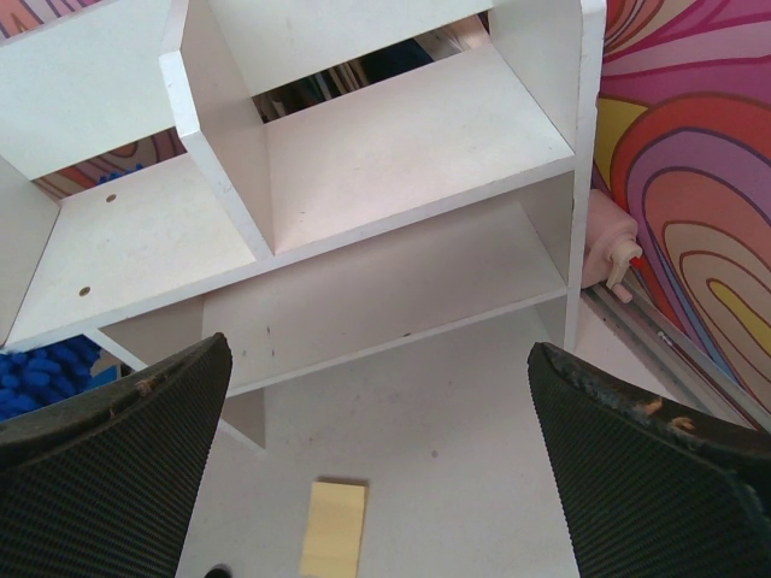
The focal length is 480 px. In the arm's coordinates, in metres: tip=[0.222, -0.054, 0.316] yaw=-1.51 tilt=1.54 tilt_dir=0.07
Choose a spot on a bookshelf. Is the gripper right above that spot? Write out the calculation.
Bookshelf: at (405, 211)
Going straight down, the gripper lands at: (485, 542)
Offset right in the picture ~ -0.004 m
Offset up in the picture ~ 0.128 m
Picture right, in the arm's axes = (cos(yaw), sin(yaw)) = (cos(-1.51), sin(-1.51)) = (0.061, -0.998)
Picture up, in the arm's axes = (-sin(yaw), cos(yaw)) = (0.998, 0.061)
Move = offset right * picture right + offset up * picture up = -0.004 * (0.061, -0.998) + 0.128 * (0.998, 0.061) = (0.128, 0.012) m
Target = tip + move = (0.222, -0.054) + (0.128, 0.012) = (0.350, -0.042) m
Distance to move = sqrt(0.128**2 + 0.012**2) = 0.129 m
Lined up (within 0.02 m)? 0.129 >= 0.02, so no
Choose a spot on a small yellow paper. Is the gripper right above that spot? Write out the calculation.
Small yellow paper: at (335, 517)
Going straight down, the gripper lands at: (485, 542)
Offset right in the picture ~ -0.129 m
Offset up in the picture ~ 0.024 m
Picture right, in the arm's axes = (cos(yaw), sin(yaw)) = (cos(-1.51), sin(-1.51)) = (0.061, -0.998)
Picture up, in the arm's axes = (-sin(yaw), cos(yaw)) = (0.998, 0.061)
Move = offset right * picture right + offset up * picture up = -0.129 * (0.061, -0.998) + 0.024 * (0.998, 0.061) = (0.016, 0.130) m
Target = tip + move = (0.222, -0.054) + (0.016, 0.130) = (0.238, 0.076) m
Distance to move = sqrt(0.016**2 + 0.130**2) = 0.131 m
Lined up (within 0.02 m)? 0.131 >= 0.02, so no
